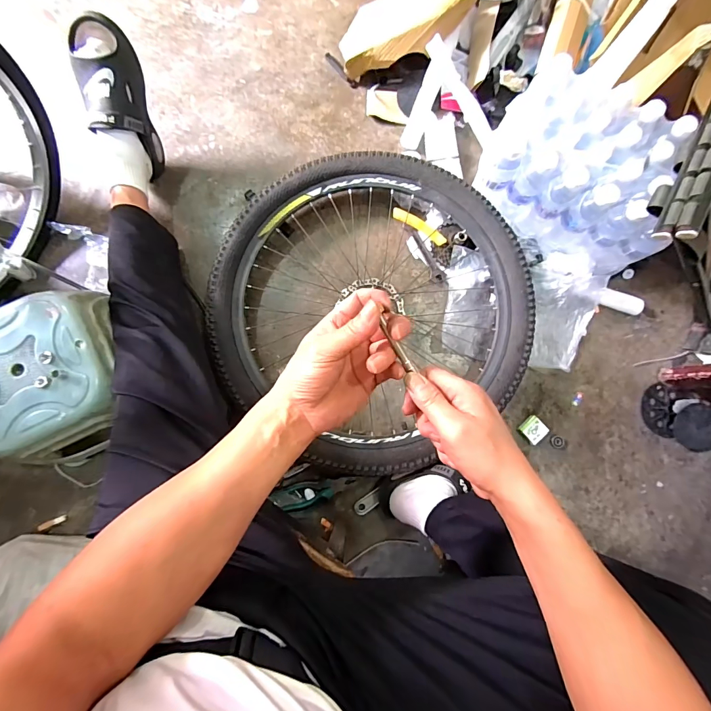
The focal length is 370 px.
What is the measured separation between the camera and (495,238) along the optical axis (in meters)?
0.752

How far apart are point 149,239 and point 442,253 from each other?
1.947 ft

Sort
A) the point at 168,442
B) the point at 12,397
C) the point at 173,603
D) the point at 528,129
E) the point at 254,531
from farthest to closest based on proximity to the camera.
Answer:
the point at 528,129 > the point at 12,397 > the point at 168,442 > the point at 254,531 > the point at 173,603

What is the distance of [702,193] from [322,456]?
74.8cm

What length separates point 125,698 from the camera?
0.245 m

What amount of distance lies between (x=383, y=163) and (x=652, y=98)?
487 mm

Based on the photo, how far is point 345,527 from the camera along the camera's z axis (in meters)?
0.753

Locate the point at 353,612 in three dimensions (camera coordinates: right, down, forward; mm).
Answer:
(-2, 263, 375)

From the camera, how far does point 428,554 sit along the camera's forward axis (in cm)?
75.8

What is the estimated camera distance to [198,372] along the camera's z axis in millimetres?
582

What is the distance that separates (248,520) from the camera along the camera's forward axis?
0.322 m

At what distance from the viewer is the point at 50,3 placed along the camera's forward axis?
0.868 m

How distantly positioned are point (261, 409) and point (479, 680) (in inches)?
12.40

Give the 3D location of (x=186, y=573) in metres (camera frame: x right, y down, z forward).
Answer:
(-0.131, 0.169, 0.283)

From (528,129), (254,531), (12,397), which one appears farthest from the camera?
(528,129)

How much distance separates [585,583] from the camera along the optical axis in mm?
271

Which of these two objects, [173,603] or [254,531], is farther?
[254,531]

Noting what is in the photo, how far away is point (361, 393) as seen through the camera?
36.3cm

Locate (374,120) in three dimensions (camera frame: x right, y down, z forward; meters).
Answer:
(0.046, -0.554, 0.864)

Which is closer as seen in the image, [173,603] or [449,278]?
[173,603]

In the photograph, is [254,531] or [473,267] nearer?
[254,531]

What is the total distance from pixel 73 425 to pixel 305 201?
22.86 inches

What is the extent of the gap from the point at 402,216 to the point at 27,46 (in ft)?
3.129
